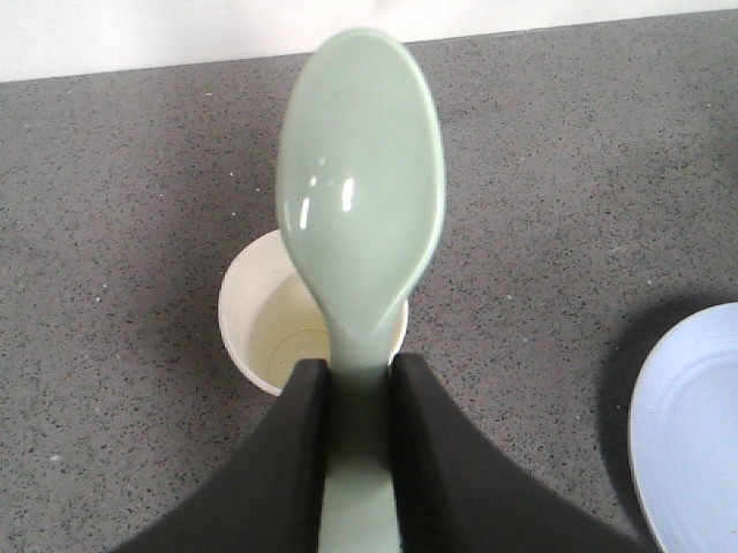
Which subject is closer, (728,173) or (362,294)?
(362,294)

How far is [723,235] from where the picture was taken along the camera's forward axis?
1.458 feet

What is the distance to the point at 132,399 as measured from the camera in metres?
0.358

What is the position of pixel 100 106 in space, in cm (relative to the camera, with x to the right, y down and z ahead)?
(-20.2, -11.3, 45.8)

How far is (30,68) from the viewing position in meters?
0.456

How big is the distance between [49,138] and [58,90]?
47mm

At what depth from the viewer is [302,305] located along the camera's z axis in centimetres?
34.5

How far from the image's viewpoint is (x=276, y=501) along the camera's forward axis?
69 millimetres

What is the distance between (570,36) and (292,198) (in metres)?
0.507

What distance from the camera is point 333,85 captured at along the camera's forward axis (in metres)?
0.108

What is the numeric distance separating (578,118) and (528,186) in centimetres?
8.8

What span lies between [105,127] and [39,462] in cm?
24.8

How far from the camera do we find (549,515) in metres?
0.066

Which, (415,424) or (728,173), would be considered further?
(728,173)

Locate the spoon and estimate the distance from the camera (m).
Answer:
(360,196), 0.110 m

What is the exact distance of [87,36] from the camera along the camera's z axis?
44.1 centimetres

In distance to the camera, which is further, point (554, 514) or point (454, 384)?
point (454, 384)

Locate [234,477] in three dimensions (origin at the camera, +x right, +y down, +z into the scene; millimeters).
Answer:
(-16, 30, 75)
